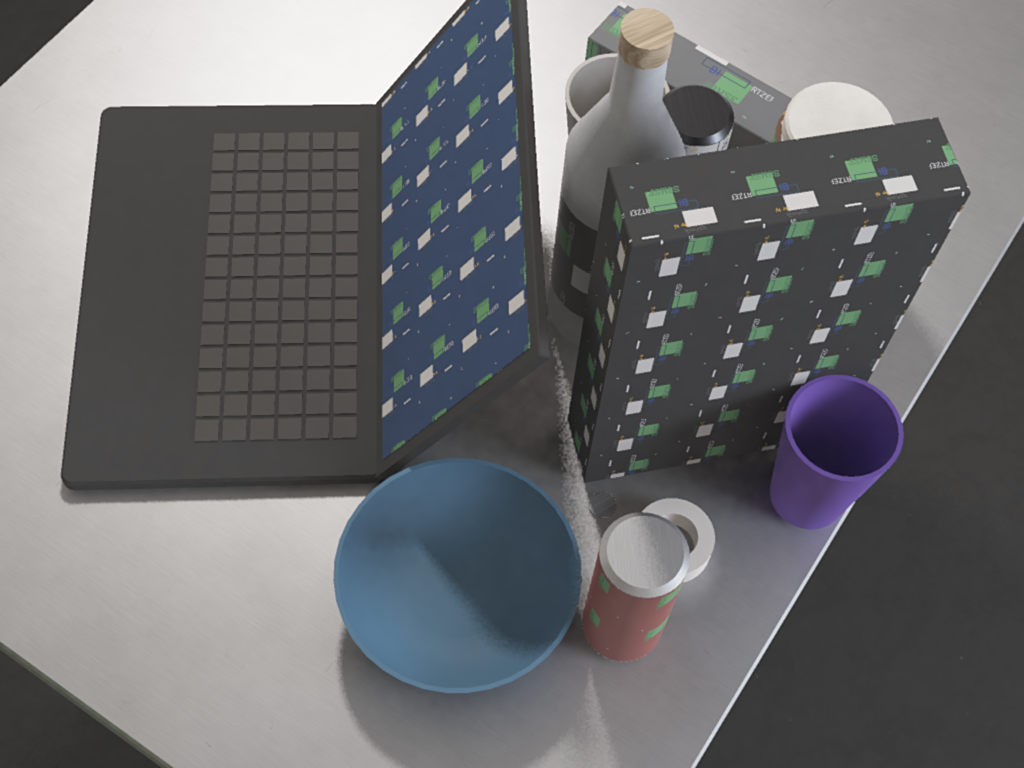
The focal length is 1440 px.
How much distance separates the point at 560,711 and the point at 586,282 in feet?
0.934

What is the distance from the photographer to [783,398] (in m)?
0.948

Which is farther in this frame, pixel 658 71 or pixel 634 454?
pixel 634 454

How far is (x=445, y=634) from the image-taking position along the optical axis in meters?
0.946

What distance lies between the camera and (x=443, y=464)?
963mm

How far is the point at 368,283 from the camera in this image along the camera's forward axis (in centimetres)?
105.9

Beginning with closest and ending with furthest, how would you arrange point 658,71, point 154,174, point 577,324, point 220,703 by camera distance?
point 658,71 < point 220,703 < point 577,324 < point 154,174

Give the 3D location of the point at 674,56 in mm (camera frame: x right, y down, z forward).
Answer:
(128, -258, 1137)

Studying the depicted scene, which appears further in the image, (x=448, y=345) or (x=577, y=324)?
(x=577, y=324)

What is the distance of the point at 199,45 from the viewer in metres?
1.172

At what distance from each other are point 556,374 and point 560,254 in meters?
0.101

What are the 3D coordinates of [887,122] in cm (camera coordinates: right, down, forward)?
(25.4, -17.7, 97.9)

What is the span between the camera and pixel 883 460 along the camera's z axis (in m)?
0.927

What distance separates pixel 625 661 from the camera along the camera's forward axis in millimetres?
941

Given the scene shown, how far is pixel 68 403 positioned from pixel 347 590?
0.814 feet

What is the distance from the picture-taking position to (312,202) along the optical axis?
42.90 inches

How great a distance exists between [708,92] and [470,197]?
185 mm

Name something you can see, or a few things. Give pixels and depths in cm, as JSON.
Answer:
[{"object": "cup", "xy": [837, 444], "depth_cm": 98.6}, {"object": "laptop", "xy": [311, 275], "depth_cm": 106.0}]
